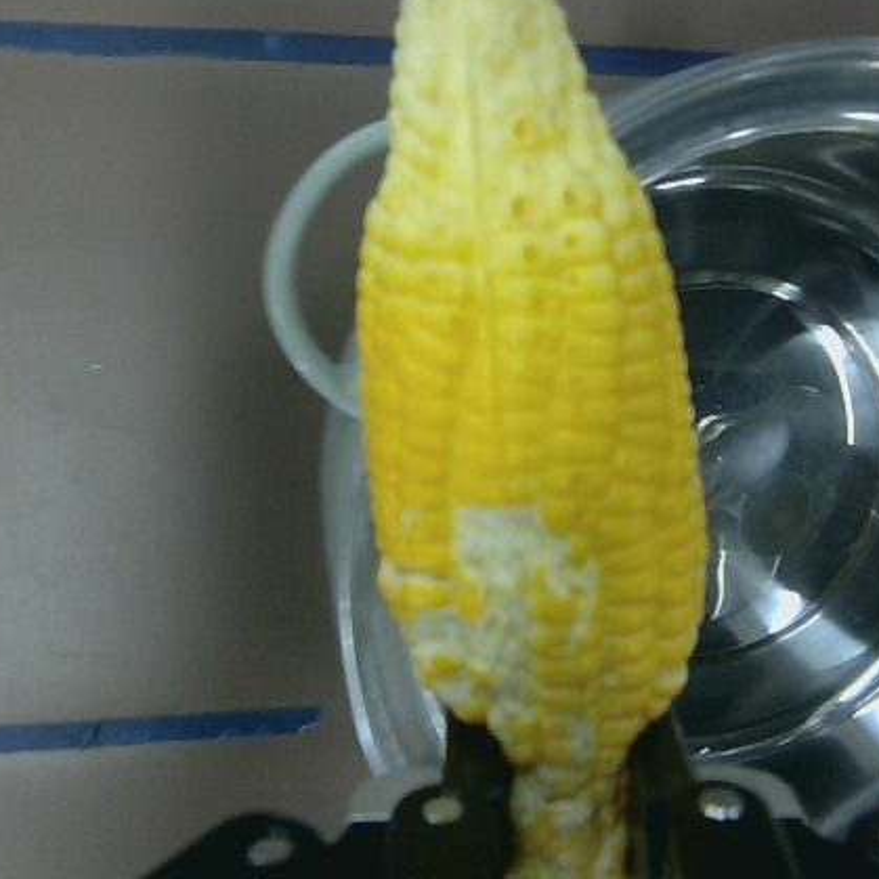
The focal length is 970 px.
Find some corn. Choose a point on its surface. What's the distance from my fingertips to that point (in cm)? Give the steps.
Where the fingertips would meet: at (551, 728), depth ≈ 16.0 cm
Corn: at (527, 429), depth ≈ 11.8 cm
Ahead = object depth - fingertip depth = 11.8 - 16.0 = -4.2 cm
Right of the fingertips ≈ -0.6 cm
Down from the fingertips ≈ -5.1 cm
Straight-line distance = √(ahead² + right² + down²) = √((-4.2)² + (-0.6)² + (-5.1)²) = 6.6 cm
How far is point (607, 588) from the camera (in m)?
0.123
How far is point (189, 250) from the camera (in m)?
0.332
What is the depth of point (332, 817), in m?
0.363
